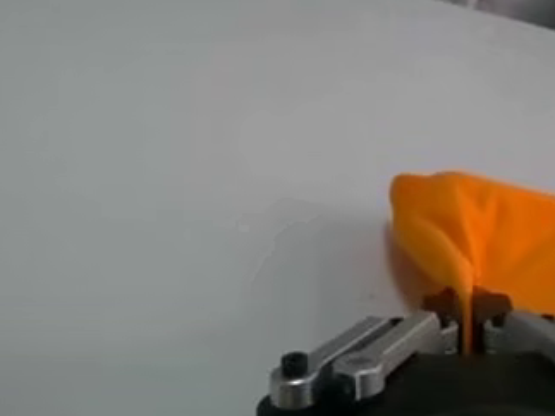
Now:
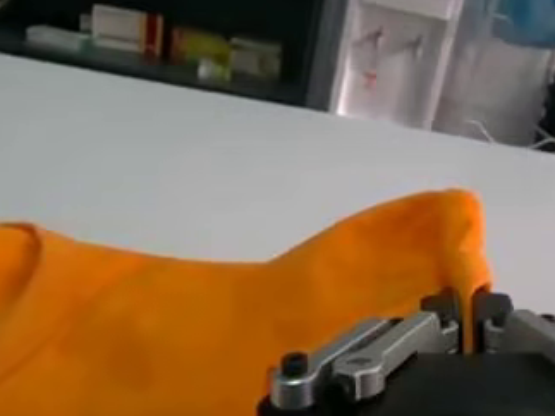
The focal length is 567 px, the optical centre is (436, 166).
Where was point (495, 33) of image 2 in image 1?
out of view
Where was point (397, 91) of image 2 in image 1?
out of view
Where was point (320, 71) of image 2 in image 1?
out of view
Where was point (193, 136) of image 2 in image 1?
[400, 31]
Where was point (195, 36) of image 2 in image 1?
out of view
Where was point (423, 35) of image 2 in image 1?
out of view
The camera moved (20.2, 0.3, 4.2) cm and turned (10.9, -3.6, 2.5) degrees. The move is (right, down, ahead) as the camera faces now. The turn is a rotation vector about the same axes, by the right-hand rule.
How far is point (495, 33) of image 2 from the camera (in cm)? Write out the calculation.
In image 1: out of view, so can't triangulate
Estimated depth ≈ 164.6 cm
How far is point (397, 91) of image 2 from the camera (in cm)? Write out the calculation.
In image 1: out of view, so can't triangulate
Estimated depth ≈ 159.3 cm
